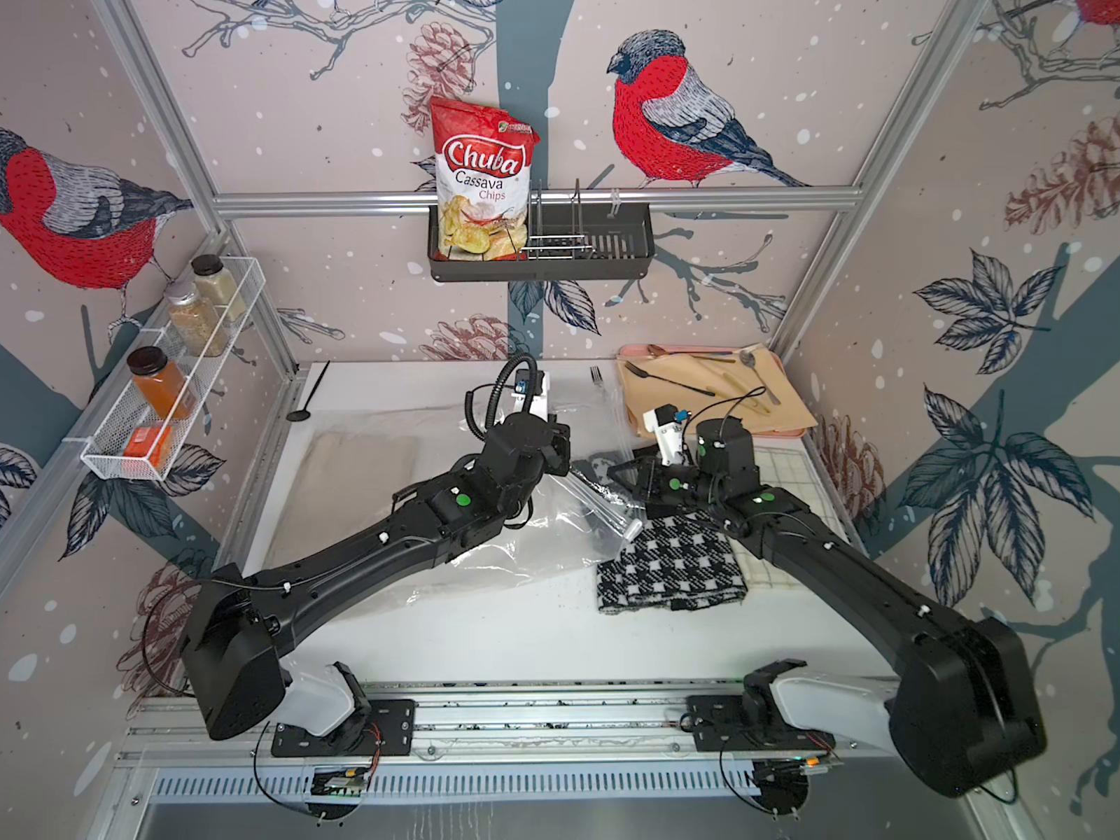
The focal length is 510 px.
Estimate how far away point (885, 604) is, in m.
0.465
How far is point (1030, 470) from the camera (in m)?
0.671
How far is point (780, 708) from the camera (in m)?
0.634
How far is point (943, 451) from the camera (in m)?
0.802
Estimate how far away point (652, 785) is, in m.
0.705
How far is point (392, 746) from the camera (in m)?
0.730
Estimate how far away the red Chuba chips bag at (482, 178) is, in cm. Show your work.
Opposite edges: (435, 178), (530, 178)
Real size: about 15.7 cm
Size in pixels = 530 - 435 = 95 px
Depth = focal length * real size / size in pixels = 510 * 15.7 / 95 = 84.3 cm
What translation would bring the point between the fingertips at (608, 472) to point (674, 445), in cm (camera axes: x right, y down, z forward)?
8.5, -4.8, -6.5
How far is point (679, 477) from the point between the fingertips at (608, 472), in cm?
13.0
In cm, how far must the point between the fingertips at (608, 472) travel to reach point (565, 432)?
20.6
